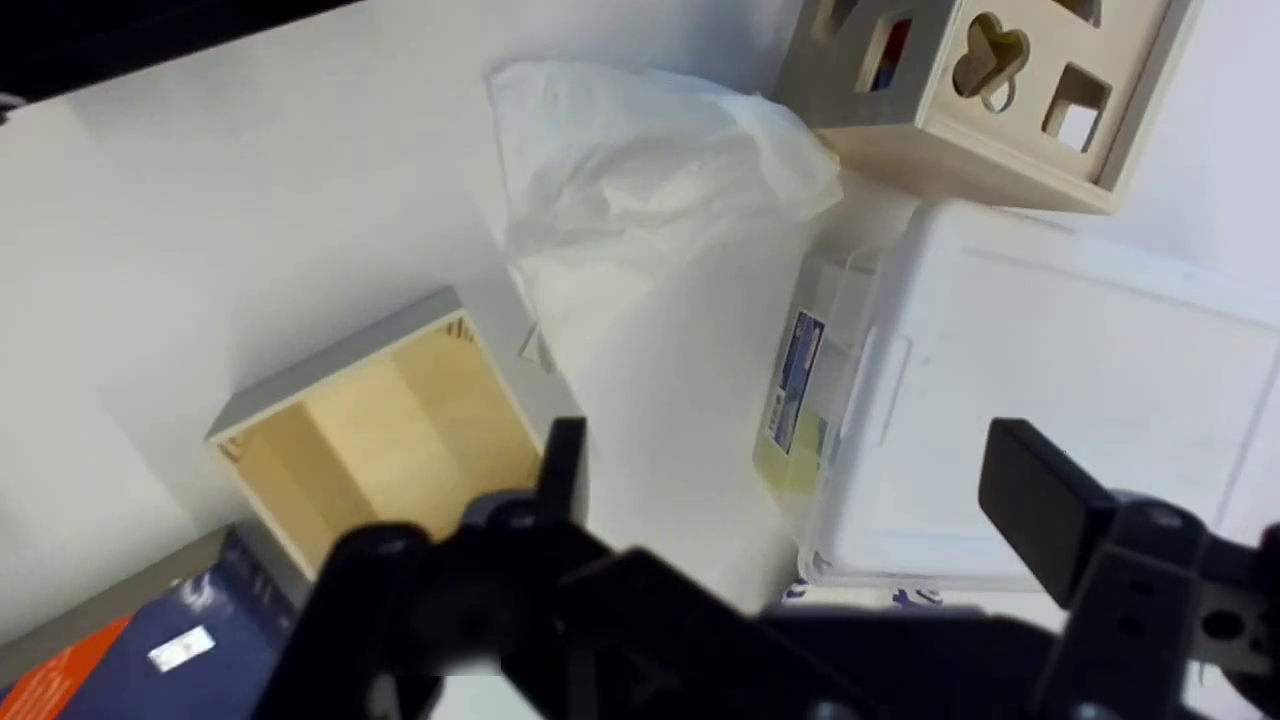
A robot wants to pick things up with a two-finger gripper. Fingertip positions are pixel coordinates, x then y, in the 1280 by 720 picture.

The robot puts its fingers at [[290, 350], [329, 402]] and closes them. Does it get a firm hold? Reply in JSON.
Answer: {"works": true}

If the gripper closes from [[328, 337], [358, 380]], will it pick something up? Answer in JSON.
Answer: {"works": true}

